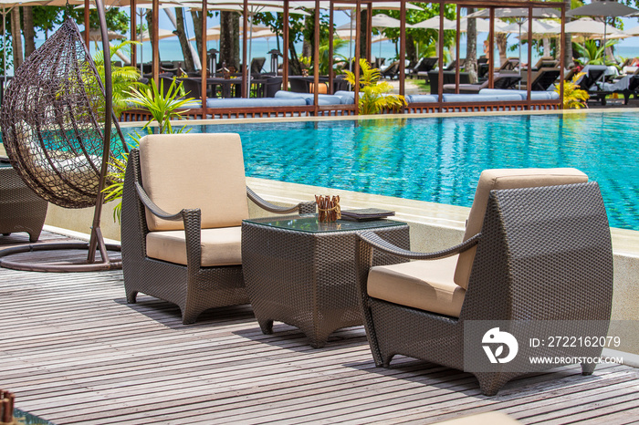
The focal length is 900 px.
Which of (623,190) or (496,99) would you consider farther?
(496,99)

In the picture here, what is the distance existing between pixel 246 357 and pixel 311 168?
18.1 feet

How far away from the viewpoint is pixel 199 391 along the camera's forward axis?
11.4ft

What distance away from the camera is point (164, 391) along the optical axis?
3480 mm

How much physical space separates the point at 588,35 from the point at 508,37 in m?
17.9

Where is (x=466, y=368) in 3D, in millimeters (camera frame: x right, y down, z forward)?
(561, 600, 3459)

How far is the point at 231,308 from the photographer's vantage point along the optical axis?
5000mm

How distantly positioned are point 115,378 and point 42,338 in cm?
79

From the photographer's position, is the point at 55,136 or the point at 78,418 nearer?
the point at 78,418

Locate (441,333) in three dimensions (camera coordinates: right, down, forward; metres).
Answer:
(0.47, 0.47, 3.51)

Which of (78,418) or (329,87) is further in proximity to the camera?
(329,87)

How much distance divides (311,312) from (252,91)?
637 inches

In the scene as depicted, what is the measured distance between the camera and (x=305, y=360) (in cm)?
392

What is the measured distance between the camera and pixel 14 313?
4.77m

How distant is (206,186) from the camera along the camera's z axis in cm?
518

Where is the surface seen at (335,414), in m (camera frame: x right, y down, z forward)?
(0.06, 0.72, 3.21)

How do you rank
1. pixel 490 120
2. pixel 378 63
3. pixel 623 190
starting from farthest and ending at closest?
pixel 378 63, pixel 490 120, pixel 623 190

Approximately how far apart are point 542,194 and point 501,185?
0.61ft

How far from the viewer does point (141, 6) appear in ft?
63.8

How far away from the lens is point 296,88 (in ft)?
64.3

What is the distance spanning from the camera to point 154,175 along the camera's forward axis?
5.05 meters

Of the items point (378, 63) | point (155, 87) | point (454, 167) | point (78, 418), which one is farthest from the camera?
point (378, 63)

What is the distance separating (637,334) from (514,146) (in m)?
7.65
